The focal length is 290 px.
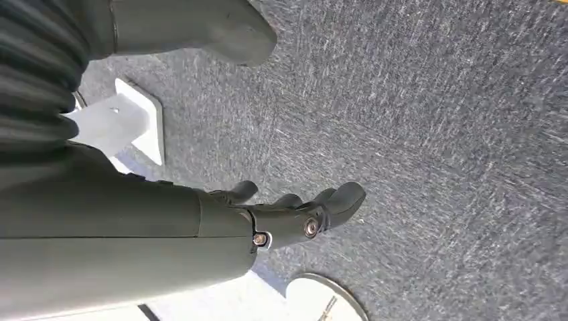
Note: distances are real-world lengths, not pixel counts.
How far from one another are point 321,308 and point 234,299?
0.647m

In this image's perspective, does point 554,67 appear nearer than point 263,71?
Yes

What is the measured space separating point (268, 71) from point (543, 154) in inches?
23.95

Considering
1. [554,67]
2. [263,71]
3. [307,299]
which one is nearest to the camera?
[554,67]

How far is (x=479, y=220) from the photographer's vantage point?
0.612m

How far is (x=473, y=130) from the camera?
54.8 centimetres

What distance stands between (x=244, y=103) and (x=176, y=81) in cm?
32.3

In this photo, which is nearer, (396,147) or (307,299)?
(396,147)

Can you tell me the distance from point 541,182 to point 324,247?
0.582m

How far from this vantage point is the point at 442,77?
1.775 feet

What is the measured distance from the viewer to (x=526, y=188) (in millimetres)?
537

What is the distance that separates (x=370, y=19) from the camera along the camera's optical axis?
57.2 cm

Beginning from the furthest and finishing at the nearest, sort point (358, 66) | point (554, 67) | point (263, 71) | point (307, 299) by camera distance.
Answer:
point (307, 299), point (263, 71), point (358, 66), point (554, 67)

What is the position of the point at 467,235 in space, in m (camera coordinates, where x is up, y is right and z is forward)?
(-0.164, 0.409, 0.642)

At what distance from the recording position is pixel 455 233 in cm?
65.7

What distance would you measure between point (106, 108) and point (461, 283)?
1.340 meters

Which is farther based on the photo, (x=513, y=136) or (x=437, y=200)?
(x=437, y=200)

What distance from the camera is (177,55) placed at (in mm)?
966

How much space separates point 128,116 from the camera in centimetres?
114.8

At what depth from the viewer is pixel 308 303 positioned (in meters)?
1.069

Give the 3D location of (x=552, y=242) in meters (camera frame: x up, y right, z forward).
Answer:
(-0.154, 0.514, 0.551)

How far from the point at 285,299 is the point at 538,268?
0.886m

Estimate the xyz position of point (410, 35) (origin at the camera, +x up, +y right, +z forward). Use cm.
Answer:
(24.0, 23.9, 54.4)
